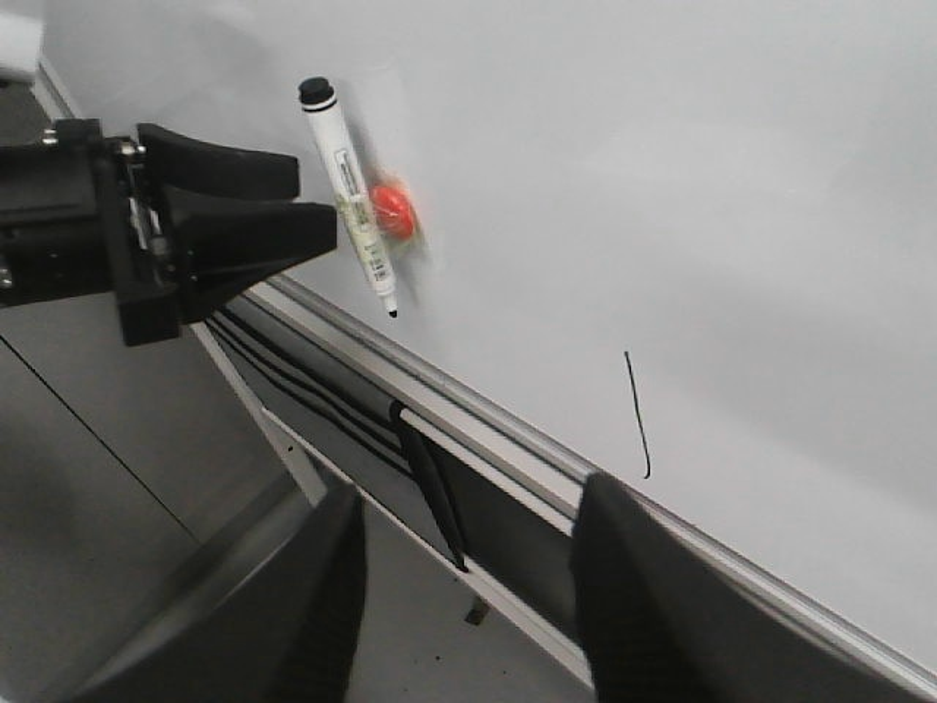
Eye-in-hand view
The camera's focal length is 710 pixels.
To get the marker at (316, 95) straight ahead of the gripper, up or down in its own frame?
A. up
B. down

A

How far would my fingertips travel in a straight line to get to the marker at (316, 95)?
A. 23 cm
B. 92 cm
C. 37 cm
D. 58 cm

A

